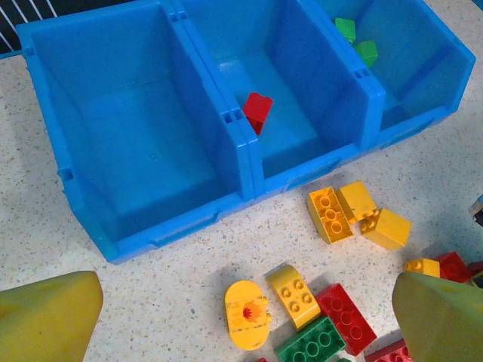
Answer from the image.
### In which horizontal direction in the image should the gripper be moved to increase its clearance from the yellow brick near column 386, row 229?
Left

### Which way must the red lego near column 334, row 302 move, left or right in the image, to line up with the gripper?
Left

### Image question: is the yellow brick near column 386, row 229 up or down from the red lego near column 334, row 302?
Up

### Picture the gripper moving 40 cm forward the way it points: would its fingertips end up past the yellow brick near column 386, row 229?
Yes

